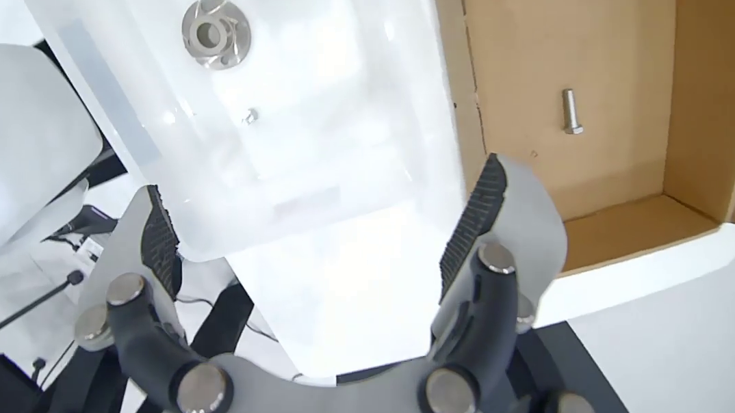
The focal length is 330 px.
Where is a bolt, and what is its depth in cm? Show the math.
Position in the image: (571, 109)
Opposite edges: (571, 88), (573, 134)
Apparent span = sqrt((573 - 571)^2 + (134 - 88)^2) = 46 px
Actual span ≈ 4.1 cm
Depth = focal length * actual span / apparent span = 330 * 4.1 / 46 = 29.4 cm
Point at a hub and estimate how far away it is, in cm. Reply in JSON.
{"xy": [217, 33], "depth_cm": 25.7}
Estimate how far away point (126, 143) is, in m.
0.229
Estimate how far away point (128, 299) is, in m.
0.076
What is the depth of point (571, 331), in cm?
91.6
